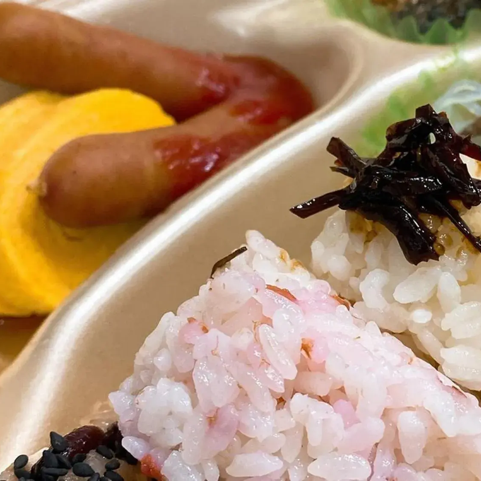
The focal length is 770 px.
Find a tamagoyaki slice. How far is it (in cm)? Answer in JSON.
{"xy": [19, 213], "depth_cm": 15.7}
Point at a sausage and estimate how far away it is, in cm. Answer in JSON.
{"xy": [169, 151], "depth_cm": 16.5}
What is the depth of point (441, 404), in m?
0.099
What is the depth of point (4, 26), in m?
0.167
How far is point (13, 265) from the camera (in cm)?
15.4
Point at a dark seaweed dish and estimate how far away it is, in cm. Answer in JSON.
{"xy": [425, 190], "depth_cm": 11.0}
